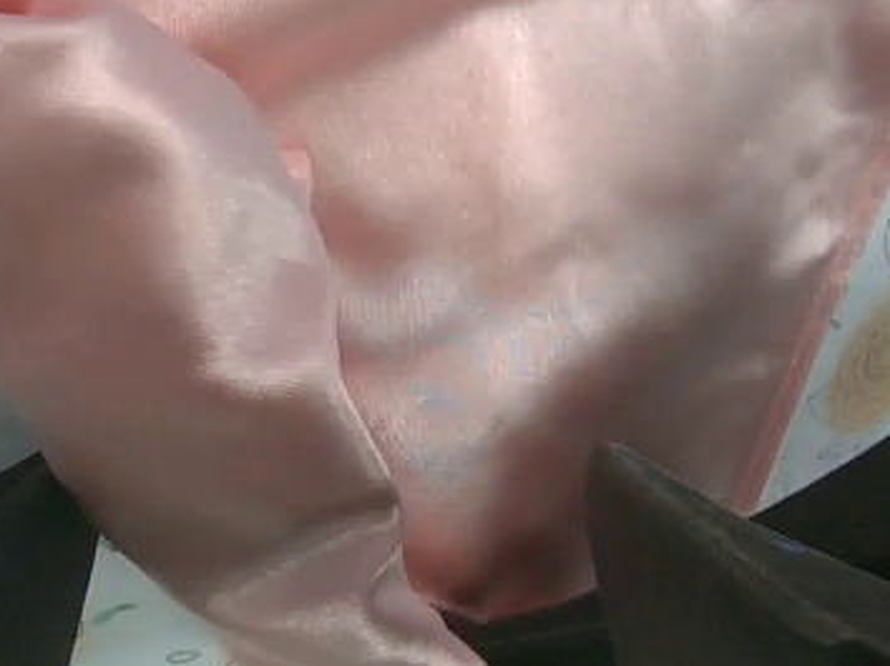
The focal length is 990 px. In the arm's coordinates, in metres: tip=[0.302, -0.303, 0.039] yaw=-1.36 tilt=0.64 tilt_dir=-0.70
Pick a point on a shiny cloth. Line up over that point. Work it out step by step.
Shiny cloth: at (363, 126)
Going straight down, the gripper lands at: (338, 467)
Gap right in the image ≈ 0.013 m
Gap up in the image ≈ 0.046 m
Image right, in the arm's axes = (cos(yaw), sin(yaw)) = (cos(-1.36), sin(-1.36)) = (0.209, -0.978)
Image up, in the arm's axes = (-sin(yaw), cos(yaw)) = (0.978, 0.209)
Move = gap right × image right + gap up × image up = 0.013 × (0.209, -0.978) + 0.046 × (0.978, 0.209) = (0.048, -0.003) m
Goal = tip + move = (0.302, -0.303) + (0.048, -0.003) = (0.350, -0.306) m
Length of the move = √(0.048² + (-0.003)²) = 0.048 m
Lined up before the move (within 0.02 m)? 0.048 ≥ 0.02, so no
